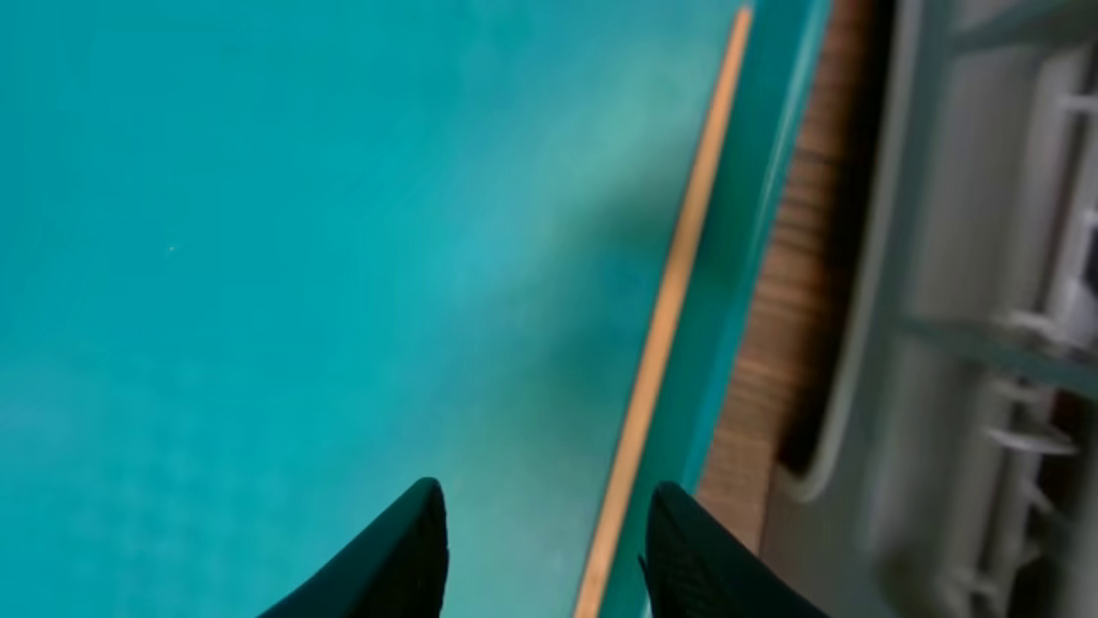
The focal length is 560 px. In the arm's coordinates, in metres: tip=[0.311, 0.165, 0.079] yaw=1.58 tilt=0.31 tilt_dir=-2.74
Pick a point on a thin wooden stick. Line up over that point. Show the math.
Thin wooden stick: at (695, 199)
Spot straight below the gripper: (576, 386)
Error right in the picture: about 0.034 m
Error up in the picture: about 0.056 m
Picture right, in the arm's axes = (cos(yaw), sin(yaw)) = (cos(1.58), sin(1.58)) = (-0.009, 1.000)
Picture up, in the arm's axes = (-sin(yaw), cos(yaw)) = (-1.000, -0.009)
Move = error right * picture right + error up * picture up = 0.034 * (-0.009, 1.000) + 0.056 * (-1.000, -0.009) = (-0.056, 0.033) m
New position = tip + move = (0.311, 0.165) + (-0.056, 0.033) = (0.255, 0.198) m
Distance to move = sqrt((-0.056)^2 + 0.033^2) = 0.065 m
Lined up already (within 0.02 m)? 0.065 >= 0.02, so no
